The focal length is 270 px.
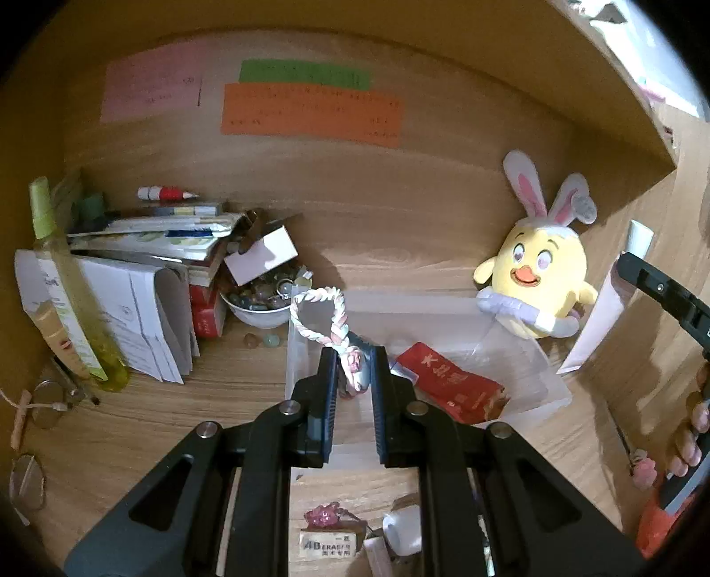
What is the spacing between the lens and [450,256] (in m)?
0.41

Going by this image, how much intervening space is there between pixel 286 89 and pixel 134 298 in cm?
25.3

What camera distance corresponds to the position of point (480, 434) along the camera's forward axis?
66 mm

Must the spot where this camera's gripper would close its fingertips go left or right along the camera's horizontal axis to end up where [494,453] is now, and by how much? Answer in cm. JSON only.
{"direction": "right", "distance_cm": 3.6}

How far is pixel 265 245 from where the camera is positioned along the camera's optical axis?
10.29 inches

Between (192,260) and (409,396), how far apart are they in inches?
7.21

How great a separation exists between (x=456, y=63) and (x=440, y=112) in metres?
0.07

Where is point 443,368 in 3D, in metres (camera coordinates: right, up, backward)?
(0.101, -0.090, -0.286)

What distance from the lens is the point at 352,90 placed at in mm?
247

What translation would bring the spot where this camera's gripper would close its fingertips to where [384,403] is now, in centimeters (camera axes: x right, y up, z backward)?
(1.0, -0.2, 4.9)

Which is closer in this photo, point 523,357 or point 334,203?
point 523,357

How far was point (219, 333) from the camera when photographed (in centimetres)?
27.2

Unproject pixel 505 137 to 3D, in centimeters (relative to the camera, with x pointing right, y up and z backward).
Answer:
(21.8, 21.5, -30.4)

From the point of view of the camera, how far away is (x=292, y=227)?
1.081 ft

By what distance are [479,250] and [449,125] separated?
20.8cm

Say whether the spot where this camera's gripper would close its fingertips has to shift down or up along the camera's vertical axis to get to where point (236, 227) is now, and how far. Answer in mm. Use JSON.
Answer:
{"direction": "up", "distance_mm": 95}

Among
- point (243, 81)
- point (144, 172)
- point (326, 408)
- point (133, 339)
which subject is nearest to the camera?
point (326, 408)

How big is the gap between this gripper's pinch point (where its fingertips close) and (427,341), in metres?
0.22

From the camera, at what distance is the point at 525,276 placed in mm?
318

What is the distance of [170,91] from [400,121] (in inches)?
10.85

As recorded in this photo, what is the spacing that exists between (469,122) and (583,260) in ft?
0.81

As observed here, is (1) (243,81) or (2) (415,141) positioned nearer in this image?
(1) (243,81)

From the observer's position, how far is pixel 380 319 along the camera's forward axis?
0.961 ft

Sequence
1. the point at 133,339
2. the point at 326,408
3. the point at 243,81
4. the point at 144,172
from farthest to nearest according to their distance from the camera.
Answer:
1. the point at 144,172
2. the point at 243,81
3. the point at 133,339
4. the point at 326,408

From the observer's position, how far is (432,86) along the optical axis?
25.4 cm

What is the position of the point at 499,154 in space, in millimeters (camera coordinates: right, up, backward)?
(210, 192, -319)

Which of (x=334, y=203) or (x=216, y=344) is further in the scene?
(x=334, y=203)
